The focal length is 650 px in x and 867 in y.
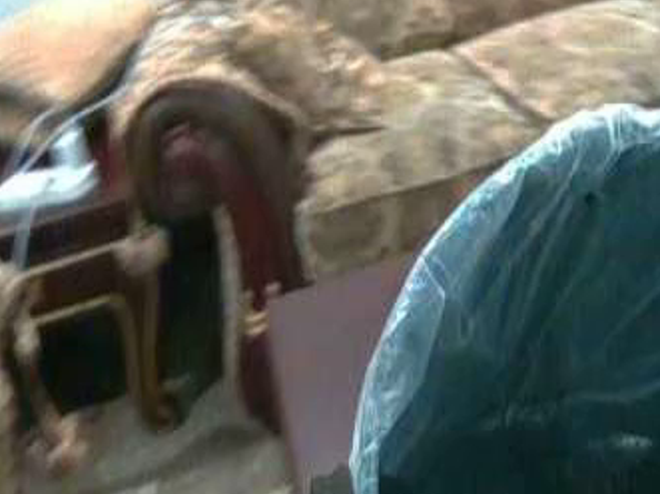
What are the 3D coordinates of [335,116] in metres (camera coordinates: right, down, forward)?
(0.013, -0.222, 1.486)

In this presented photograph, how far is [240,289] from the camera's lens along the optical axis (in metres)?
1.432

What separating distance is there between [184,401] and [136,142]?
0.564 m

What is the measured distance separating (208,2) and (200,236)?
0.528m

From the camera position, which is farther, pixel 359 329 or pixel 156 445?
pixel 156 445

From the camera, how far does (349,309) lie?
90.3cm

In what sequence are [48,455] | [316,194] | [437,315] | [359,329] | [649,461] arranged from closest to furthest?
[437,315] → [649,461] → [359,329] → [48,455] → [316,194]

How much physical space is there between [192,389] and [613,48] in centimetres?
120.2

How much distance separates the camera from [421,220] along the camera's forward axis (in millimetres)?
1384

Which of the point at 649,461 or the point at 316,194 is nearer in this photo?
the point at 649,461

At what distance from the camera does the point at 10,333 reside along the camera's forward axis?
2.965 ft

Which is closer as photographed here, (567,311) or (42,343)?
(567,311)

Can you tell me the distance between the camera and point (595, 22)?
1711 millimetres

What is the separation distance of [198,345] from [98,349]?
0.235 m

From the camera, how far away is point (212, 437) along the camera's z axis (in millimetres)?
1587

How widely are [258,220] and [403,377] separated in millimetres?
1148

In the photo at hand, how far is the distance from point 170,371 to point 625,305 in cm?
141.7

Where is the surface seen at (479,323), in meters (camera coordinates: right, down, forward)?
(0.060, 0.023, 0.262)

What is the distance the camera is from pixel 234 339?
59.40 inches

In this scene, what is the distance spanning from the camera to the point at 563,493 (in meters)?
0.307

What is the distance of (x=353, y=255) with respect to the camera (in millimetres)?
1370

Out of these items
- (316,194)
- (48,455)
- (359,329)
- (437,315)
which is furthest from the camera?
(316,194)

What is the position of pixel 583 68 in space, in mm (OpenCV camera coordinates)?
(587, -310, 1515)
